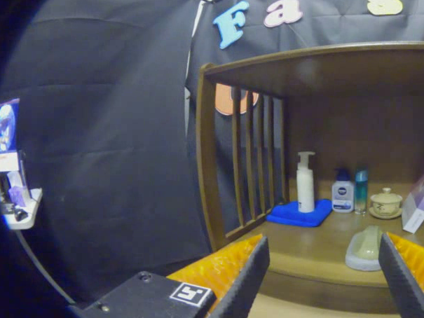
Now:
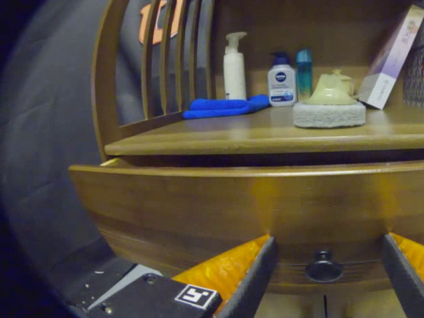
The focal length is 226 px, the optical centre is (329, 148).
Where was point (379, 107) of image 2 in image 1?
[412, 232]
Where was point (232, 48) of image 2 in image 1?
[303, 165]
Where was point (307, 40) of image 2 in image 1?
[364, 156]
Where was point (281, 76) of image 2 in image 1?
[342, 191]
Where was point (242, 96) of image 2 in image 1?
[311, 207]
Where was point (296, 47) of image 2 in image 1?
[356, 166]
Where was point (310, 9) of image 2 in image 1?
[368, 124]
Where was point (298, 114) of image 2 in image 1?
[349, 263]
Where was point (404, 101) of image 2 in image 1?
out of view
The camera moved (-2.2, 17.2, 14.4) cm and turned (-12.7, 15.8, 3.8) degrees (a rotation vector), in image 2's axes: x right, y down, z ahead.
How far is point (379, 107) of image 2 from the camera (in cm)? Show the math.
Match in image 1: (412, 232)
Lens distortion: too large to triangulate
Depth by eye ≈ 35.7 cm
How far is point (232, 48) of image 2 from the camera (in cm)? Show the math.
Match in image 1: (303, 165)
Lens distortion: too large to triangulate
Depth by eye ≈ 41.0 cm
